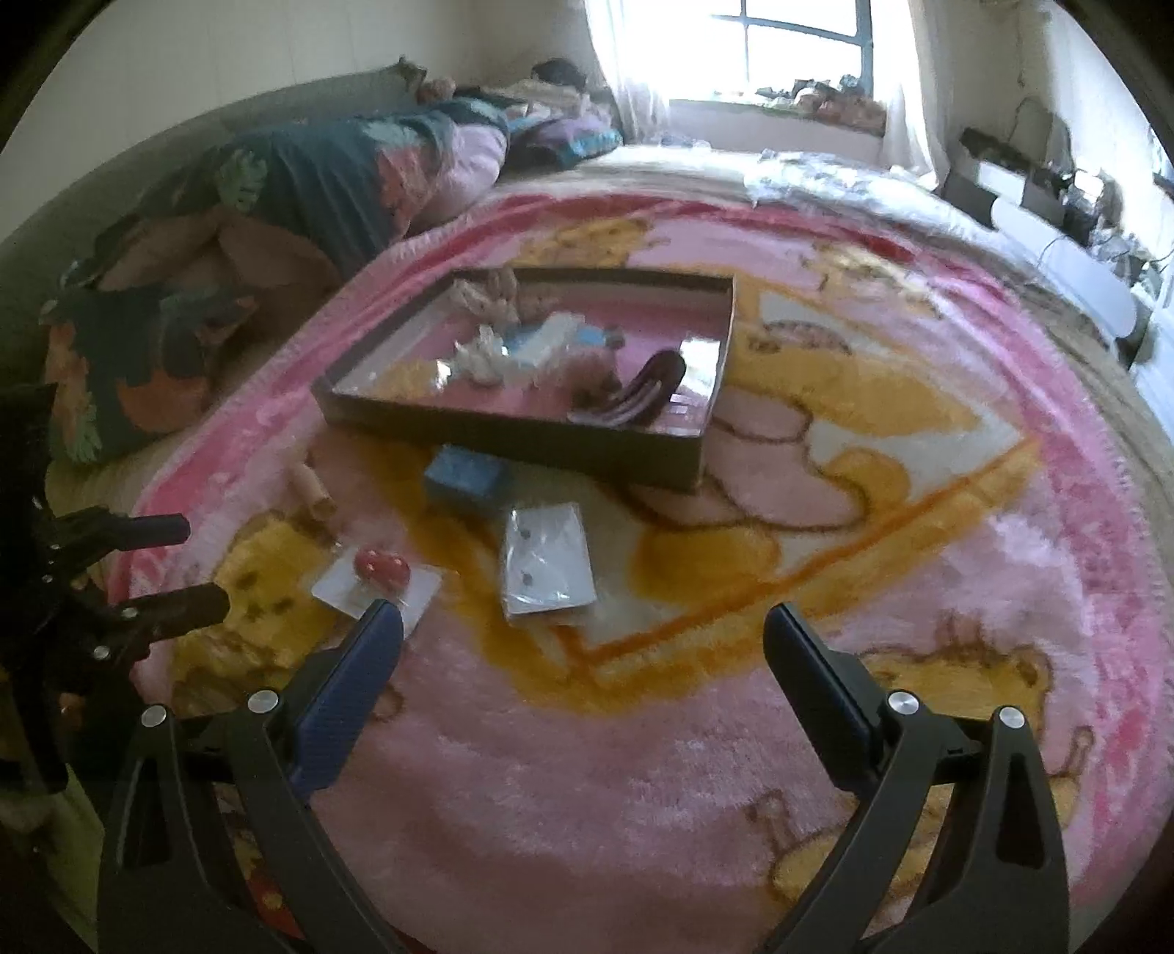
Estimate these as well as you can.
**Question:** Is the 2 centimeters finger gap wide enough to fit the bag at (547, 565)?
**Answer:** no

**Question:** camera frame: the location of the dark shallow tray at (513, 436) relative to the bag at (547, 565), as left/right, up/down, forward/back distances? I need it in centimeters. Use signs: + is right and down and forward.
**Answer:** [-2.3, -6.6, +4.8]

